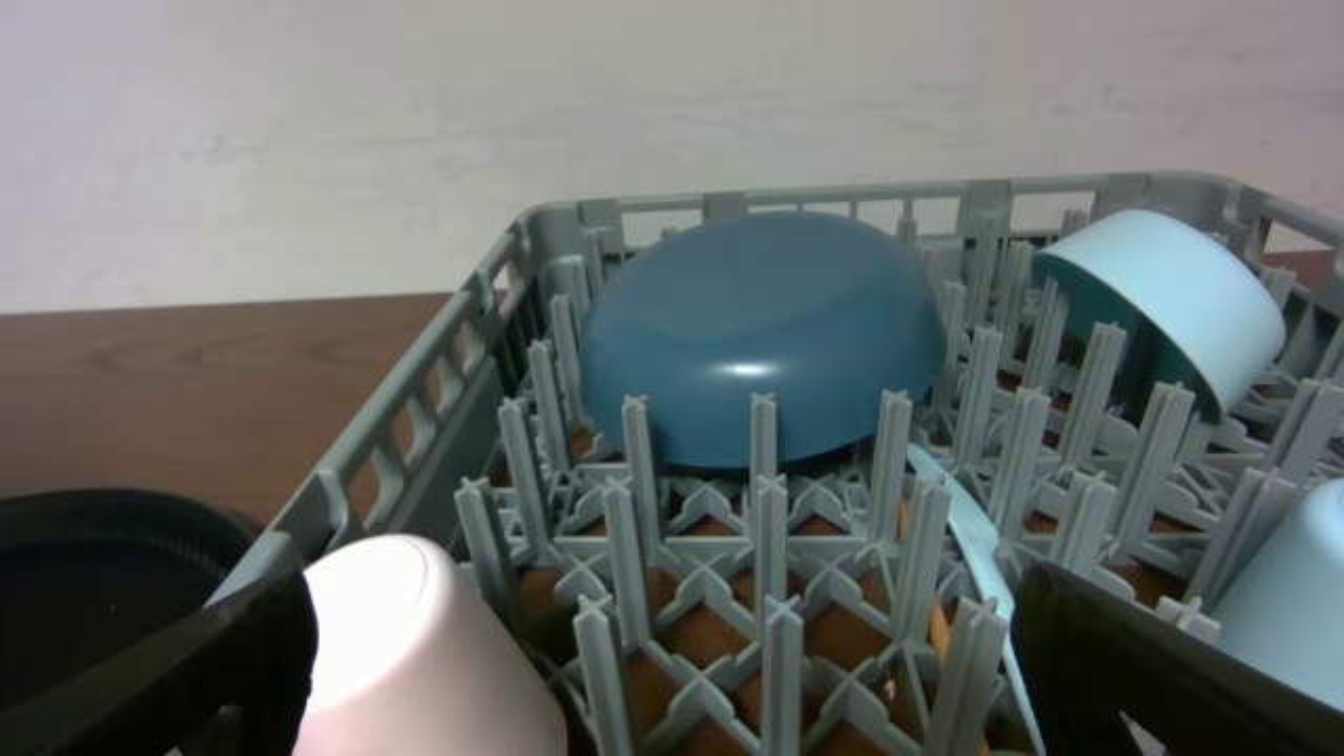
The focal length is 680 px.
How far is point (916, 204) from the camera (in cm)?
50.1
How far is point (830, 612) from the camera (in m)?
0.286
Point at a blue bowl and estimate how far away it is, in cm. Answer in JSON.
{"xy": [778, 305], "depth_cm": 31.7}
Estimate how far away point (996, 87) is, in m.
0.524
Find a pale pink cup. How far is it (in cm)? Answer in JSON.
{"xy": [427, 681], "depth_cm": 17.2}
